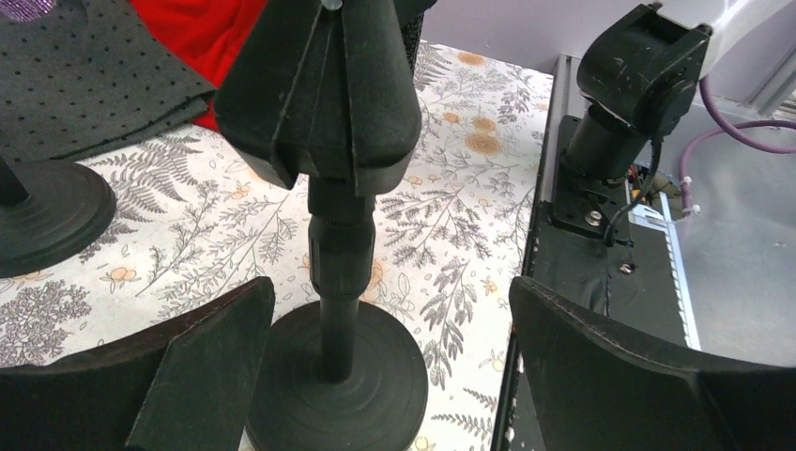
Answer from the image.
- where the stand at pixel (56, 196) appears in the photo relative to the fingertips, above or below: above
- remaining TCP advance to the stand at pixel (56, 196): 0.126 m
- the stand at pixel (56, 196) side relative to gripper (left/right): left
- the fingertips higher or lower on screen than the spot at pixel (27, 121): lower
